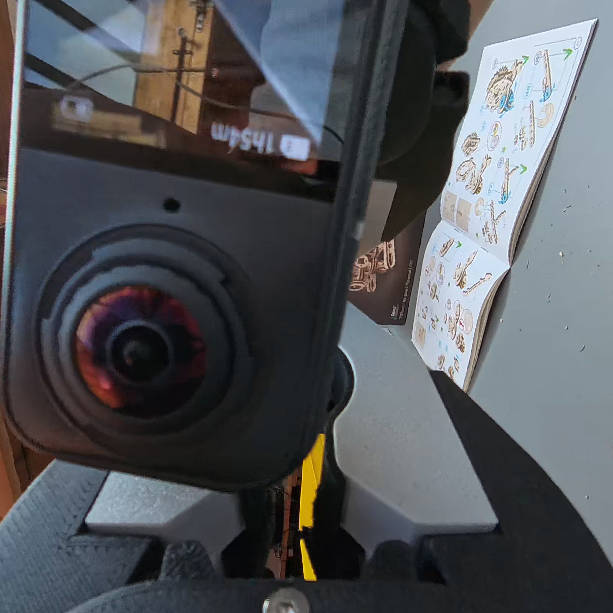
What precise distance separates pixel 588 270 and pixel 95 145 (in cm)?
26.9

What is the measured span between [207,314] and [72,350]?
0.019m

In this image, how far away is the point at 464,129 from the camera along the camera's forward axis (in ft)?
1.308

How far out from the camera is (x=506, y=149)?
0.327 meters

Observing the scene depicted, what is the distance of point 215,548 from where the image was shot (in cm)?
6.9

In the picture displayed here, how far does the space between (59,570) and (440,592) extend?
5.3 centimetres

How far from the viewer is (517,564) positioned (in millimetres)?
57

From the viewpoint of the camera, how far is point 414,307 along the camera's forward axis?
507 millimetres

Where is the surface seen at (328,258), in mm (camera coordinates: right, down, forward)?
(3, -6, 53)

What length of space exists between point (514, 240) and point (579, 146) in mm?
71

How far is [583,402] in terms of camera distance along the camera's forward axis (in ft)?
0.775

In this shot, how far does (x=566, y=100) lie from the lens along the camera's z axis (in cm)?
26.9

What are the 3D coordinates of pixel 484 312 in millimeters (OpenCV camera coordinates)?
(143, 6, 332)

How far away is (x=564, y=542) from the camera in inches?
2.35

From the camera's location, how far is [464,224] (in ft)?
1.253

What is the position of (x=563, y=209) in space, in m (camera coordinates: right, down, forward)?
(0.163, -0.060, 0.266)

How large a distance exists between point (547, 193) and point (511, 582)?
0.939 ft
